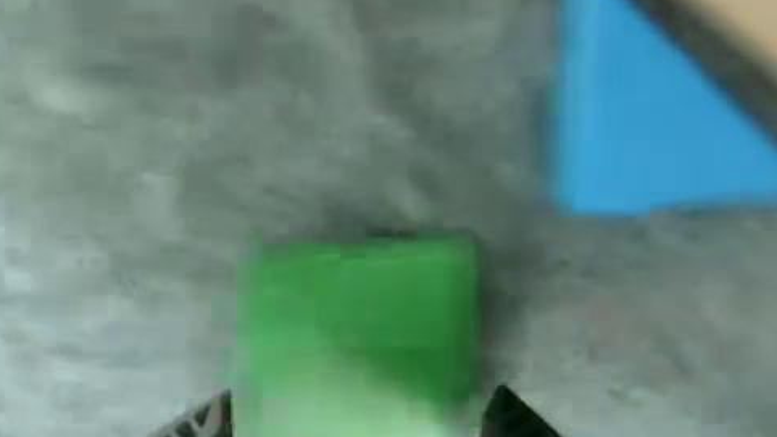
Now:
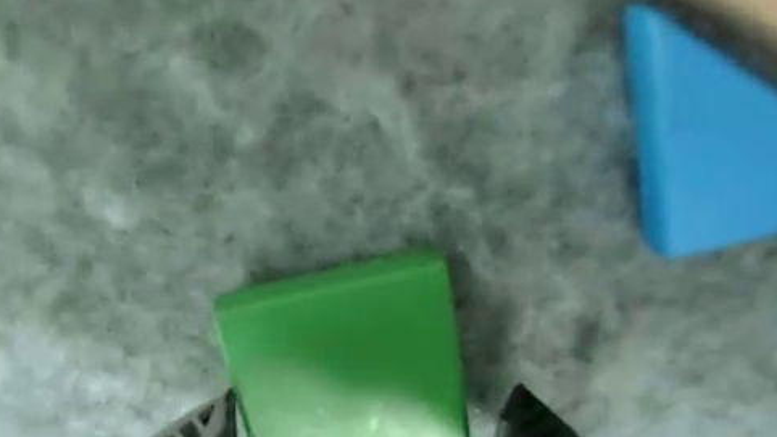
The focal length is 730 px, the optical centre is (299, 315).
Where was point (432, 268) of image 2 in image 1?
moved
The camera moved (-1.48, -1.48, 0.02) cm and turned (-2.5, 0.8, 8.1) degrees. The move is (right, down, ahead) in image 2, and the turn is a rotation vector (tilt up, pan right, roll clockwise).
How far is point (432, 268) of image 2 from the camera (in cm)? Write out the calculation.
Same point in image 1: it moved, so can't triangulate
Estimated depth ≈ 11.2 cm
